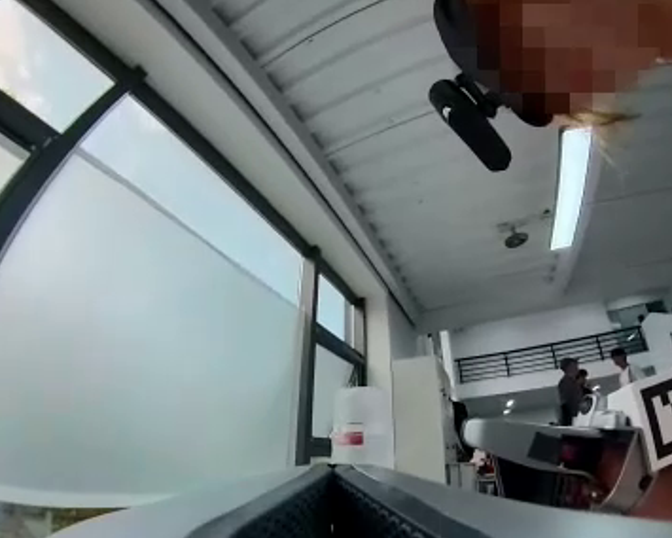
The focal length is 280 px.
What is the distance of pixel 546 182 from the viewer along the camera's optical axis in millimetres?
2165

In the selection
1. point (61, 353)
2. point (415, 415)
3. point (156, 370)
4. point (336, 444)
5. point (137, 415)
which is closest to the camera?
point (61, 353)

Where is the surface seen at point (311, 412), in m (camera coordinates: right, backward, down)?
(-0.163, -1.743, 0.949)

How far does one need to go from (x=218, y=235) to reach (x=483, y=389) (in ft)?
17.23

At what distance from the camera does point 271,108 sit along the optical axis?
5.182 ft

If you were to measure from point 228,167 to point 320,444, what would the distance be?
6.427 feet

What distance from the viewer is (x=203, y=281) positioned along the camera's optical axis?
139.2cm

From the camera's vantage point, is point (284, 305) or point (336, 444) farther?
point (284, 305)

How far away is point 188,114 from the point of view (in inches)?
57.33

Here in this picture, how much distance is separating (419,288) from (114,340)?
3429 mm

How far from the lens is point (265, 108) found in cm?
157.9

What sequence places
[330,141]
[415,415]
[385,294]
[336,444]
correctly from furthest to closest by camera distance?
1. [385,294]
2. [415,415]
3. [330,141]
4. [336,444]

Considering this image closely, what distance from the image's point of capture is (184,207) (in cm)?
140.5

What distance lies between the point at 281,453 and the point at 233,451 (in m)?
0.40

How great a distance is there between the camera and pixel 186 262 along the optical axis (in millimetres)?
1326

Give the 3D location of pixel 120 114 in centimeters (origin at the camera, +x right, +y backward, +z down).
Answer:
(-102.1, -114.1, -79.0)

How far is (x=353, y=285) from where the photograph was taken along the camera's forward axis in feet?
10.04

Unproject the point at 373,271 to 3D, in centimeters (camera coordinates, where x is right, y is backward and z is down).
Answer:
(38.7, -292.9, 2.5)

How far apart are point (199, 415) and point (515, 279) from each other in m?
3.87

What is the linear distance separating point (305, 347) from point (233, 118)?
5.011ft

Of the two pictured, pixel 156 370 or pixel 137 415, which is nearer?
pixel 137 415

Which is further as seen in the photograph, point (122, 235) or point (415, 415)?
point (415, 415)

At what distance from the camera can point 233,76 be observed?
1400 millimetres
